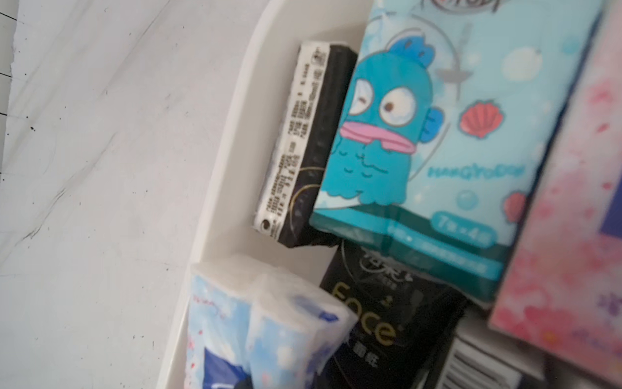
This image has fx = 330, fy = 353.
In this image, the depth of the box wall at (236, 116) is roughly 10.8 centimeters.
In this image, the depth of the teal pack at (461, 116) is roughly 8.4 centimeters.
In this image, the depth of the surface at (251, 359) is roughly 8.6 centimeters.
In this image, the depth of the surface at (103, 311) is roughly 25.8 centimeters.
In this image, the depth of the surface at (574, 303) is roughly 7.2 centimeters.
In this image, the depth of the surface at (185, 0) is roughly 24.2 centimeters.
